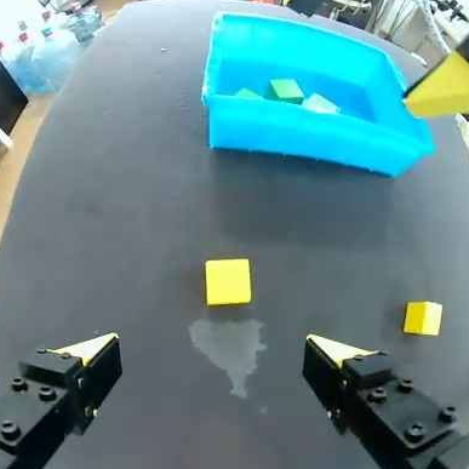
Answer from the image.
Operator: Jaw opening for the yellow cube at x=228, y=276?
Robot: About 3.1cm
